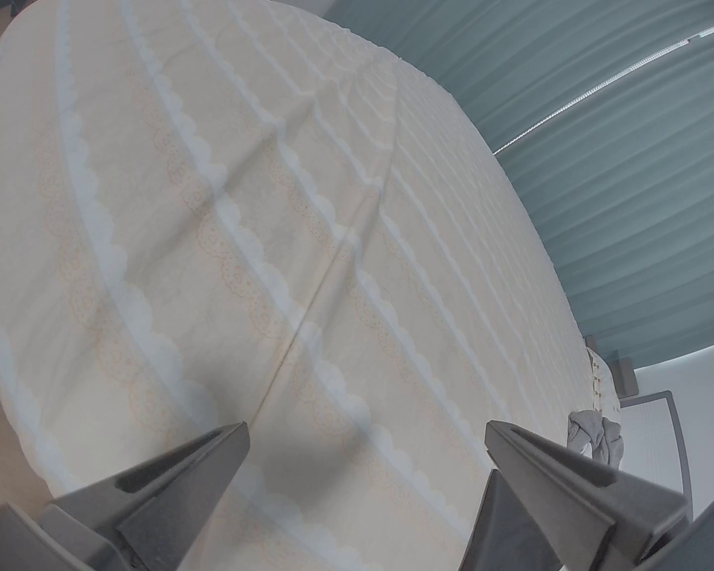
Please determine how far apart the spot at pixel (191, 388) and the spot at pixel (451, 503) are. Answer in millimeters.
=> About 227 millimeters.
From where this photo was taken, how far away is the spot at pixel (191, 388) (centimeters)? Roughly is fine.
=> About 11 centimeters.
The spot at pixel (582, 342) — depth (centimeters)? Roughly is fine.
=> About 101 centimeters.
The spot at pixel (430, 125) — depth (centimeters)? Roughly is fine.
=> About 52 centimeters.
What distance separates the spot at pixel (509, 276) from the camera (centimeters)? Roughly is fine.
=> About 46 centimeters.
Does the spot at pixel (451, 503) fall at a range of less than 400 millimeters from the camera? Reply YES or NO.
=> YES.
